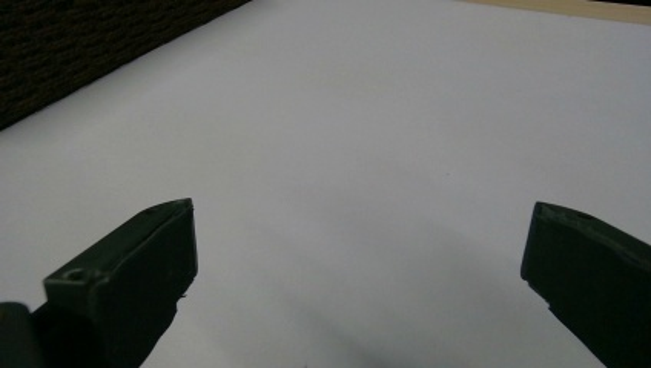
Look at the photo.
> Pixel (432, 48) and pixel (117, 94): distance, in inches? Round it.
12in
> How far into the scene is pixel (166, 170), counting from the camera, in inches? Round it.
10in
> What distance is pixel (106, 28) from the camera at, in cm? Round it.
34cm
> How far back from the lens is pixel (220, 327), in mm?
161mm
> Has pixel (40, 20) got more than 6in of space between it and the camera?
Yes
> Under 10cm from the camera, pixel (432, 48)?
No
